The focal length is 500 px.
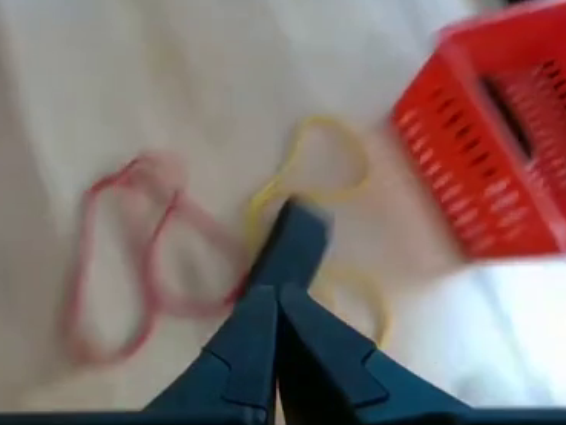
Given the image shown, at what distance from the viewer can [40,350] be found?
0.156m

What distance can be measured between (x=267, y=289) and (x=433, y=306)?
0.519 ft

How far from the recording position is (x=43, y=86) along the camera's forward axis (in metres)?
0.188

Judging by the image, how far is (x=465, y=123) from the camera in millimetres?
222

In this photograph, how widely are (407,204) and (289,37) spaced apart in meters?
0.103

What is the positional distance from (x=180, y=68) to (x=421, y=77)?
0.109 meters

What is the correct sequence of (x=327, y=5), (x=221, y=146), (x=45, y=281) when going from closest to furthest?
(x=45, y=281) → (x=221, y=146) → (x=327, y=5)

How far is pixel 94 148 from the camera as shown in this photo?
0.189m

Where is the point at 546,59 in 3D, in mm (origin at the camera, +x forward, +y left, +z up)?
(319, -159, 93)

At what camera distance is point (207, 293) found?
0.622 feet

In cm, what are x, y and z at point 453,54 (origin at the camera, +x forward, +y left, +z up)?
(21.5, -7.0, 6.5)

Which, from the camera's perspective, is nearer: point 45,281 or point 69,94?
point 45,281

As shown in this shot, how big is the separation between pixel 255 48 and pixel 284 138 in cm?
4.9

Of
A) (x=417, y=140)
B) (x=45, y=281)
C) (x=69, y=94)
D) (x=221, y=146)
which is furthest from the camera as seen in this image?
(x=417, y=140)

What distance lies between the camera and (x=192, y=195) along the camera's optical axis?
201 mm

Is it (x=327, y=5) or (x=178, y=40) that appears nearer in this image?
(x=178, y=40)

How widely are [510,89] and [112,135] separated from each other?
0.797 feet

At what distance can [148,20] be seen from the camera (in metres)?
0.221

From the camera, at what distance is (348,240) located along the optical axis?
0.229 metres

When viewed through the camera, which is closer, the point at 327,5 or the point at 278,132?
the point at 278,132

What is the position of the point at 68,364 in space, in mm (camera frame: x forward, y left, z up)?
(159, 72, -51)

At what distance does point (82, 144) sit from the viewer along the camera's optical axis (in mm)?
187

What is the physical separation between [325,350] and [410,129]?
198mm
